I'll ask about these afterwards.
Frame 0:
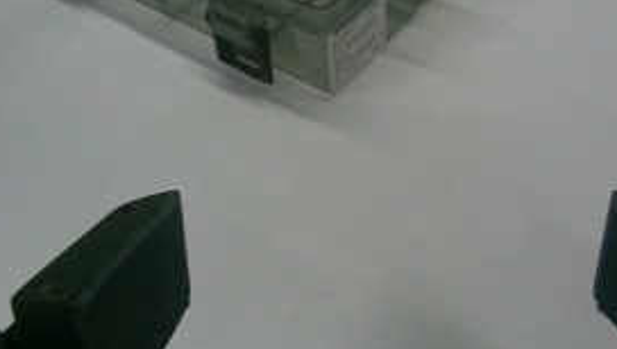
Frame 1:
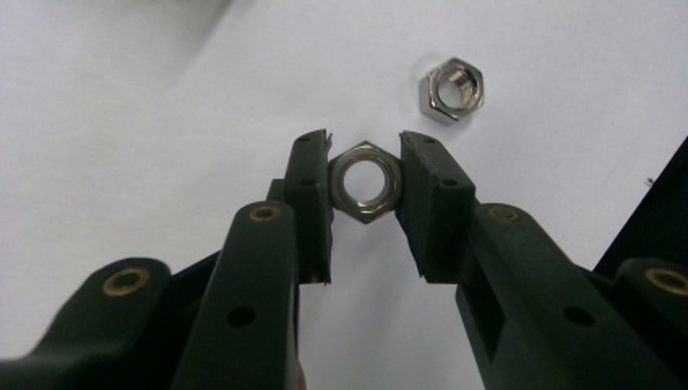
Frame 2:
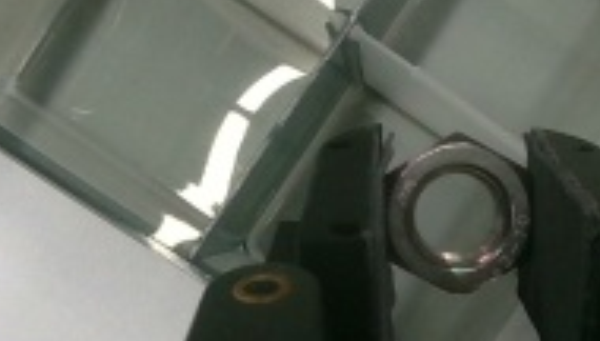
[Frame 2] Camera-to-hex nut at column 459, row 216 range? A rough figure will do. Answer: 15 centimeters
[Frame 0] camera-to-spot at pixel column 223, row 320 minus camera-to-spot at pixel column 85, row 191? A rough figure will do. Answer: -4 centimeters
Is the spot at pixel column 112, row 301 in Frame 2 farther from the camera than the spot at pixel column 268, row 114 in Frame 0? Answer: no
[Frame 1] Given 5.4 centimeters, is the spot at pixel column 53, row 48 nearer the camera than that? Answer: no
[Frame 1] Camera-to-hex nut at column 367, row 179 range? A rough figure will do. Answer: 13 centimeters
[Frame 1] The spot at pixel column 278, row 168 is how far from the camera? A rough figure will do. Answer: 14 centimeters
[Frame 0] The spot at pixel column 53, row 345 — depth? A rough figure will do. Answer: 7 centimeters
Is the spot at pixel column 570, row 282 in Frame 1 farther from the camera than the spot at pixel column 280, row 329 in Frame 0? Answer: no
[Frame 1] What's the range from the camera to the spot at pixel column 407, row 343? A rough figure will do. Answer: 14 centimeters
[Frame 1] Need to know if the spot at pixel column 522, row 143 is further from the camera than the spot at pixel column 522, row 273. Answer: yes
